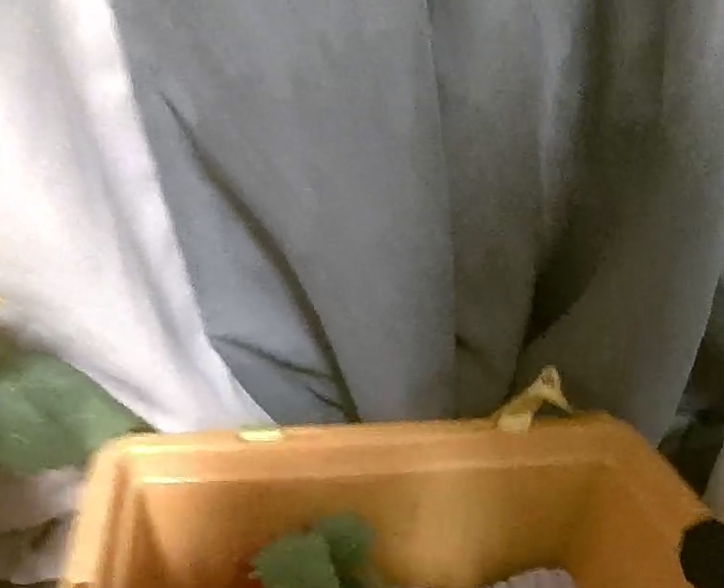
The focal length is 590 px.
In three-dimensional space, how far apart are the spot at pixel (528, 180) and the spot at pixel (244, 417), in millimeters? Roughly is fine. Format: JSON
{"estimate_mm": 222}
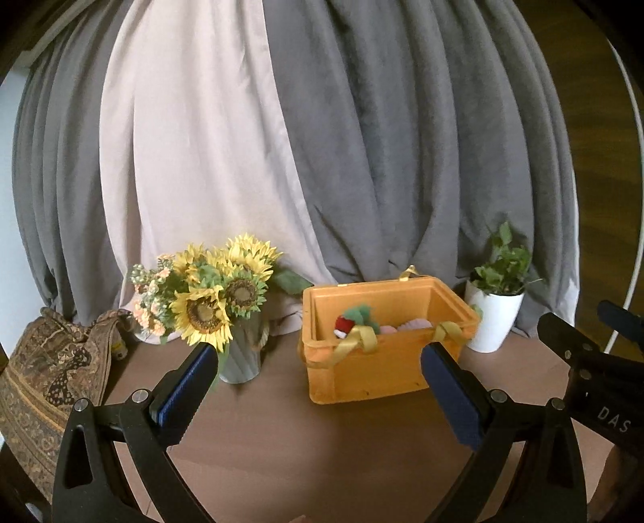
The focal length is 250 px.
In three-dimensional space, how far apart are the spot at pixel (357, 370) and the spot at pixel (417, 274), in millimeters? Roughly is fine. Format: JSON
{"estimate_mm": 249}
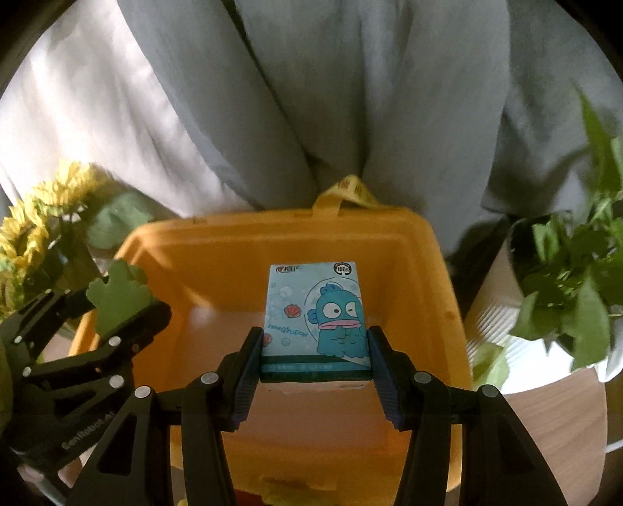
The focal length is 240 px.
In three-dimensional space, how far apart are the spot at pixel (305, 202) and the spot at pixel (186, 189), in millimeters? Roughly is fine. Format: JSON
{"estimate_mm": 147}
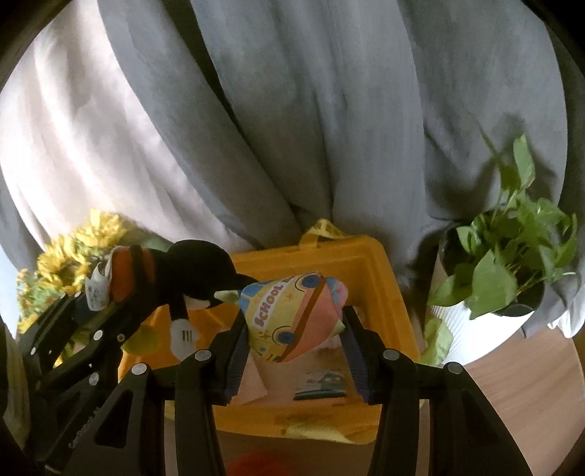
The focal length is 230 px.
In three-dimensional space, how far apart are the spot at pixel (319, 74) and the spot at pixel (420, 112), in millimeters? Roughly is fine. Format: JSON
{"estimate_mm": 99}
